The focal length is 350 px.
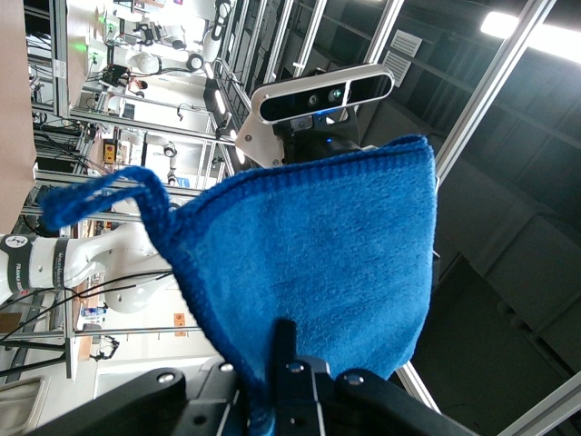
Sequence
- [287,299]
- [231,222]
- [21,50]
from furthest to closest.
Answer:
[21,50], [287,299], [231,222]

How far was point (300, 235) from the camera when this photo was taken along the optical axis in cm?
13.0

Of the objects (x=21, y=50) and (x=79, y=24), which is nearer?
(x=21, y=50)

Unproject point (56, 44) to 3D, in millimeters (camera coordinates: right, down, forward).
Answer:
(-1101, -827, 1624)

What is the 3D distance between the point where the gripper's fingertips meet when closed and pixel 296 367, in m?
0.05

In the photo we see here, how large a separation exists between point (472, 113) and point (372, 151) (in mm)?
849

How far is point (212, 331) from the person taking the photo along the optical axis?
108 millimetres

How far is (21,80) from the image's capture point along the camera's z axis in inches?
40.92

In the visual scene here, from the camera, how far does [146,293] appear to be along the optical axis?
0.73 m

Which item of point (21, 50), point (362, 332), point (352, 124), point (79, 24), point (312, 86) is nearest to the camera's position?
point (362, 332)

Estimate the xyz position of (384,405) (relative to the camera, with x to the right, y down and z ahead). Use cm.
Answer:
(2.5, 5.1, 9.8)

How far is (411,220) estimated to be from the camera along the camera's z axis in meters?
0.15

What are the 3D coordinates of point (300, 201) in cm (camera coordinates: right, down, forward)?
(0.3, -0.7, 12.5)

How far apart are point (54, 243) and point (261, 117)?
0.70 metres

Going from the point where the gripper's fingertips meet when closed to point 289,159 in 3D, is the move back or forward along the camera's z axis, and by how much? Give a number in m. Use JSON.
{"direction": "forward", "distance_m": 0.105}

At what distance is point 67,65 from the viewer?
170.8cm

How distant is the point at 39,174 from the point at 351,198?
5.043 feet

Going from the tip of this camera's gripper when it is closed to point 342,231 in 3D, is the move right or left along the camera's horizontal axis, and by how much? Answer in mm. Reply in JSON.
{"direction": "right", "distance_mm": 30}

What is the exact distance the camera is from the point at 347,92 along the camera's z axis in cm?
25.9

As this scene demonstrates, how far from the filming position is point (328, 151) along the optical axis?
261mm

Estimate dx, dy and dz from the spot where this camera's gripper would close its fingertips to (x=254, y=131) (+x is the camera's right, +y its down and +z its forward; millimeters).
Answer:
(-21, -136, 123)

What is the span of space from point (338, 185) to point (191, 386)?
8.5 centimetres

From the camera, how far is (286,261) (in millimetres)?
131

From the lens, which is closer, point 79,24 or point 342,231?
point 342,231

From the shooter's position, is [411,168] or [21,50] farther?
[21,50]

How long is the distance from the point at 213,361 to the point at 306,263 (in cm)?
4.8

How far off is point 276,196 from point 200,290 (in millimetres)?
40
